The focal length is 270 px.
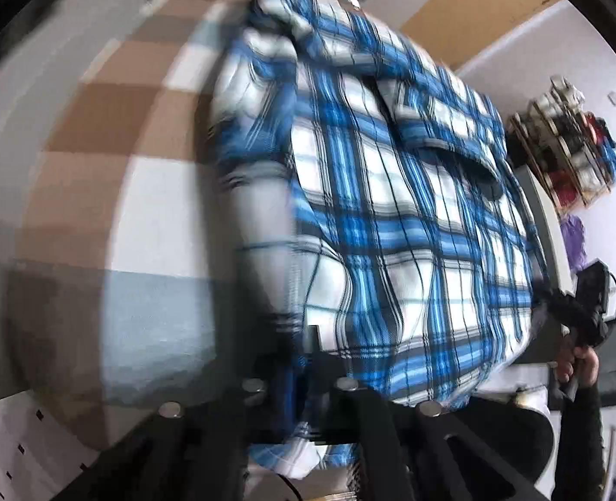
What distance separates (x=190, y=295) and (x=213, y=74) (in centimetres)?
14.2

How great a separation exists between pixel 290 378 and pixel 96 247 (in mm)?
99

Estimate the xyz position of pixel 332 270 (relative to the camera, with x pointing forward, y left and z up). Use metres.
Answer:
(0.129, -0.012, -0.010)

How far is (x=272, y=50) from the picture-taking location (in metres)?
0.150

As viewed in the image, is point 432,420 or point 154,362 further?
point 154,362

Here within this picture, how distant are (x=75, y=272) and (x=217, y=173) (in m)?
0.084

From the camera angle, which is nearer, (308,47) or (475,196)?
(308,47)

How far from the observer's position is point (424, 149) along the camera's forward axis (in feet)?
0.700

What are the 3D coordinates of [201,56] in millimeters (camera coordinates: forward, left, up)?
(142, 73, 140)

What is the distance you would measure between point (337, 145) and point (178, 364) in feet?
0.490

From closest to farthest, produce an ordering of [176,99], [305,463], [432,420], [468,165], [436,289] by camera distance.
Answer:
1. [432,420]
2. [305,463]
3. [176,99]
4. [436,289]
5. [468,165]

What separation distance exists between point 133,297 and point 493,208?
37.1cm

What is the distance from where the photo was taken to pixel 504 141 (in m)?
0.392

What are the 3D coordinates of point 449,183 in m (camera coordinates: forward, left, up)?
(0.221, -0.132, 0.064)

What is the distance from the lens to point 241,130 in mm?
125

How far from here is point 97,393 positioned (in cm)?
7.4

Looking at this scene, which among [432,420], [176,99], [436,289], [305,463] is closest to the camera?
[432,420]

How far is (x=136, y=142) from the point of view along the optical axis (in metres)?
0.109

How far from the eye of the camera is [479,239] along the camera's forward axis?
0.234 metres

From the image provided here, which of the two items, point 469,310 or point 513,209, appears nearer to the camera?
point 469,310

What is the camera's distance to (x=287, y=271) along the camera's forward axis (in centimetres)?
11.2

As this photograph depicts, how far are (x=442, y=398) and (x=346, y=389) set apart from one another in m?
0.128

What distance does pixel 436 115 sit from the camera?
8.65 inches
